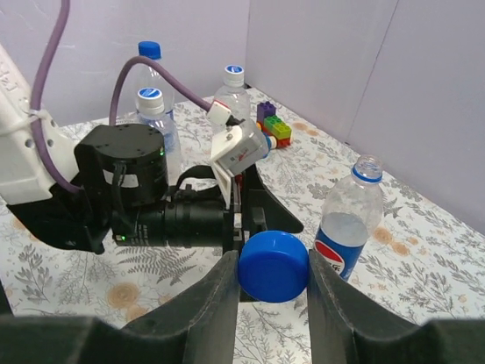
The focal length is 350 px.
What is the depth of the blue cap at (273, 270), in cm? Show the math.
Physical size ≈ 2.9 cm
Endpoints: (273, 231), (273, 302)
Size in pixels = 302 − 231 = 71 px
Depth = focal length × physical size ÷ size in pixels = 350 × 2.9 ÷ 71 = 14.3 cm
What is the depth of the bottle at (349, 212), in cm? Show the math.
Physical size ≈ 6.1 cm
Endpoints: (326, 199), (375, 227)
Size in pixels = √((375 − 326)² + (227 − 199)²) = 56 px
Depth = focal length × physical size ÷ size in pixels = 350 × 6.1 ÷ 56 = 38.1 cm
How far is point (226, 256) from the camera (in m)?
0.136
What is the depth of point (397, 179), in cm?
75.9
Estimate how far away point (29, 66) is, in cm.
66.4
